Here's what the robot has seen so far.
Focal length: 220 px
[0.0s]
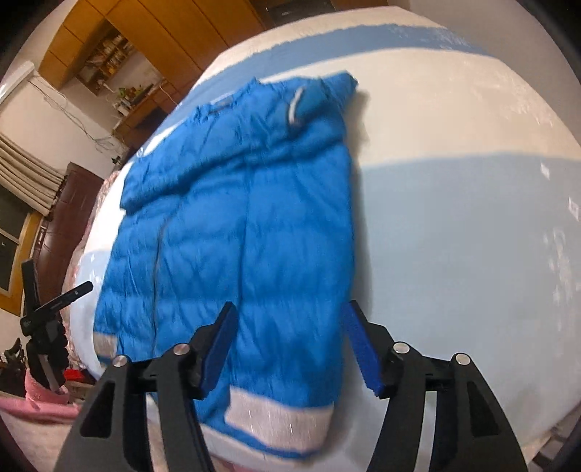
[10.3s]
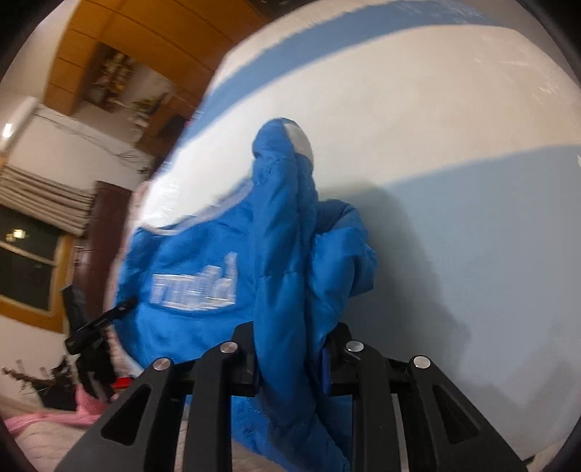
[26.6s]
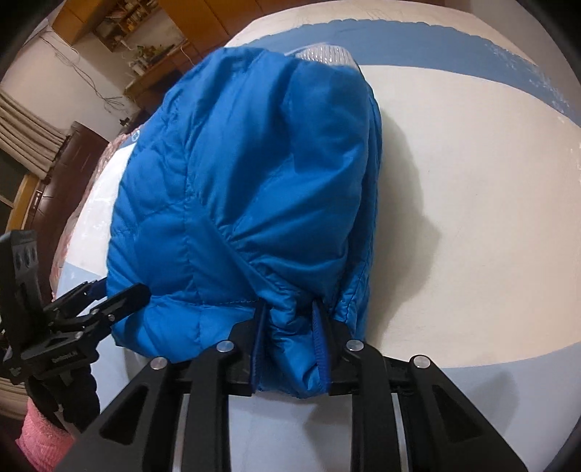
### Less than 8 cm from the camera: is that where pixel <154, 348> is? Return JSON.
{"value": false}

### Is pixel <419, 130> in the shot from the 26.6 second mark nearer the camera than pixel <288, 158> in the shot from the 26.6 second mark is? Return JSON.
{"value": false}

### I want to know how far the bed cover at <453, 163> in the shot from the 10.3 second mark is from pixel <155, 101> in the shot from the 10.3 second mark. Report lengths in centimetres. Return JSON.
{"value_cm": 337.9}

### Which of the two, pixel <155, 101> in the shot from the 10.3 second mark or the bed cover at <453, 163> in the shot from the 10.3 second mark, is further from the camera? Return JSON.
{"value": "pixel <155, 101> in the shot from the 10.3 second mark"}

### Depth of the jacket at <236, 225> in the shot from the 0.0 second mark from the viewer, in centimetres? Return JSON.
{"value_cm": 22.7}

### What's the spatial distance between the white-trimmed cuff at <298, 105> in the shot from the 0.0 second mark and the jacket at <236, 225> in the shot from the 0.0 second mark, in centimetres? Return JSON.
{"value_cm": 17.1}

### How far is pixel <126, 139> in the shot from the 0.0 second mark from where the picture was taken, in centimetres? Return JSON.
{"value_cm": 206.9}

